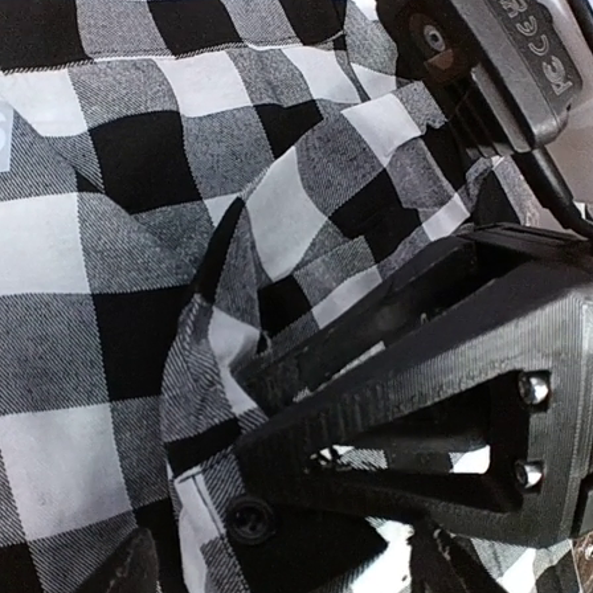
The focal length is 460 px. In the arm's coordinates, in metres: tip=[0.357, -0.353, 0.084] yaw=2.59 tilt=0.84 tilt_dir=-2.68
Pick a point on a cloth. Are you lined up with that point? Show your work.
Cloth: at (54, 405)
Where the gripper would land if lowered vertically: (265, 540)
Error right in the image ≈ -0.048 m
Error up in the image ≈ 0.032 m
Image right, in the arm's axes = (cos(yaw), sin(yaw)) = (cos(2.59), sin(2.59)) = (-0.852, 0.524)
Image up, in the arm's axes = (-sin(yaw), cos(yaw)) = (-0.524, -0.852)
Move = error right × image right + error up × image up = -0.048 × (-0.852, 0.524) + 0.032 × (-0.524, -0.852) = (0.024, -0.052) m
Goal = tip + move = (0.357, -0.353) + (0.024, -0.052) = (0.381, -0.405) m
Distance to move = √(0.024² + (-0.052)²) = 0.057 m
Lined up (within 0.02 m)? 0.057 ≥ 0.02, so no
